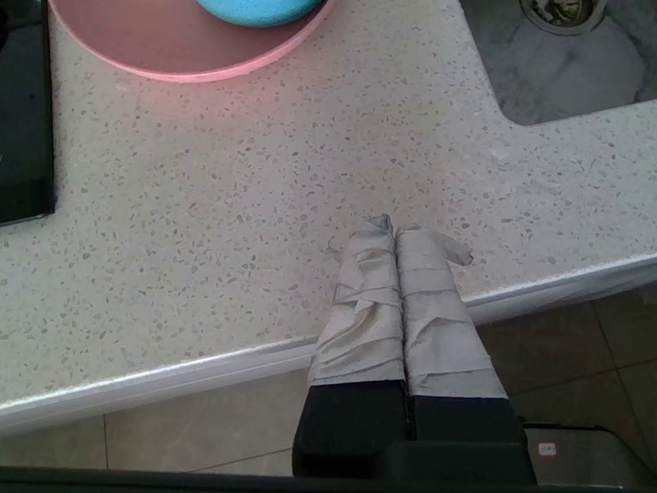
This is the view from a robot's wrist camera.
The spot at [527, 226] to the spot at [283, 133], how far, in centimeters? Answer in JSON.
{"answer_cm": 16.3}
Where along the depth axis is the spot at [577, 109], counting from the camera, in centimeters? Answer in JSON.
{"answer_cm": 27.9}
the depth at the spot at [460, 104], in centimeters? Answer in JSON.
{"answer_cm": 28.6}
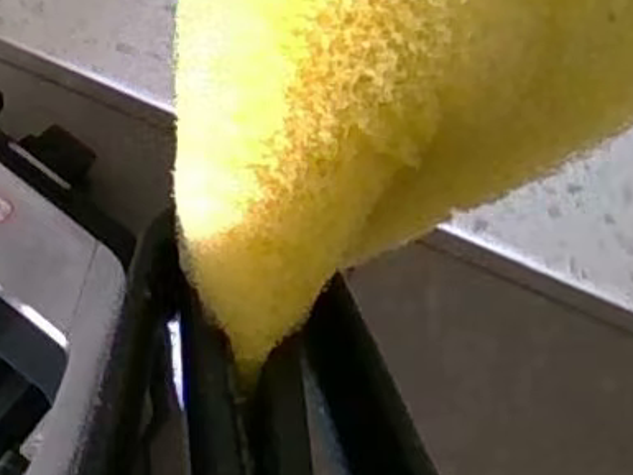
The spot at [138, 135] to the spot at [456, 342], how far, in centimeters? Answer in JSON.
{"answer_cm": 42.8}
Where along the depth axis is the spot at [572, 324], counting from the camera, in centimeters? Answer in JSON.
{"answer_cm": 121.6}
the depth at the spot at [138, 135], in centimeters? Answer in JSON.
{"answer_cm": 120.3}
